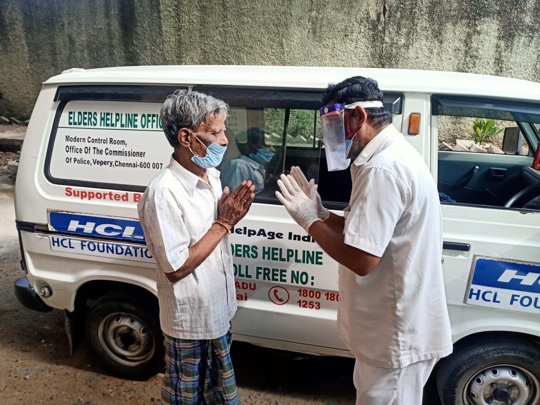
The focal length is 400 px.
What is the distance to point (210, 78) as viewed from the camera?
2.32 meters

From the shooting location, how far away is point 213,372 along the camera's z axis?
201 cm

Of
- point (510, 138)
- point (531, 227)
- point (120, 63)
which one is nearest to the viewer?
point (531, 227)

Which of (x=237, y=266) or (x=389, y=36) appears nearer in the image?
(x=237, y=266)

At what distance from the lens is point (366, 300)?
1615mm

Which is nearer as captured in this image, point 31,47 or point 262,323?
point 262,323

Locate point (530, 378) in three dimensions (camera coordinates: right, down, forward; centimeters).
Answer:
(145, 98, 219)

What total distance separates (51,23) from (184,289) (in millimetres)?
9423

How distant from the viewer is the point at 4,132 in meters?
8.95

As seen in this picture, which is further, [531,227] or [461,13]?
[461,13]

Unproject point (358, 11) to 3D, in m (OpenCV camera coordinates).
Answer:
(1.62, -3.51, 7.26)

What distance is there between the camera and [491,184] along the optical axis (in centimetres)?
312

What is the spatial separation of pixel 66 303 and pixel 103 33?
755cm

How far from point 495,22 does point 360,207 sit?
772cm

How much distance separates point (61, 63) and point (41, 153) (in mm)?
7819

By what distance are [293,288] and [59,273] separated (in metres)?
1.59

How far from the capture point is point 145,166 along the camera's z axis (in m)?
2.39

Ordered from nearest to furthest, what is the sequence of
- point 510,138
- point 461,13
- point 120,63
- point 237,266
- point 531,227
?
point 531,227, point 237,266, point 510,138, point 461,13, point 120,63

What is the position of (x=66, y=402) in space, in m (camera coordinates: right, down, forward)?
(-1.37, 1.35, 2.66)

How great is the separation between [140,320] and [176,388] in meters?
0.82

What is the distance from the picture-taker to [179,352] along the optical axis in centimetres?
190

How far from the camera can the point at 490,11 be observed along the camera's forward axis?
7207 mm

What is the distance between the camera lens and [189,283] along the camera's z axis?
180cm
